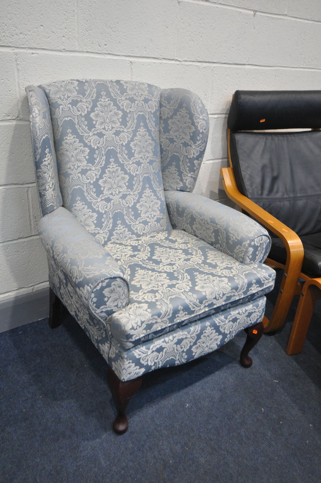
The distance from the camera to the chair back cushion near <109, 155> is 5.8 feet.
The distance separating the bentwood arm near <287, 240> and the seat cushion near <178, 283> is roughly 1.6 feet.
The distance from the camera to the chair wing near <44, 150> is 5.1 feet.
Taking the seat cushion near <178, 283> as the reference, the bentwood arm near <287, 240> is farther away by 0.8 feet.
distance from the chair back cushion near <109, 155> to the chair wing near <44, 150> is roughly 1.0 feet
